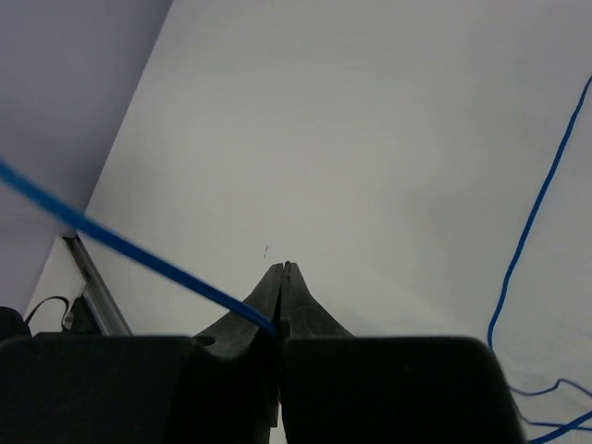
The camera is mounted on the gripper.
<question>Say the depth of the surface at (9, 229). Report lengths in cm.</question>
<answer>Maybe 63 centimetres.</answer>
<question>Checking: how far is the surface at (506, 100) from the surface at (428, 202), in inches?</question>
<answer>They're about 3 inches apart.</answer>
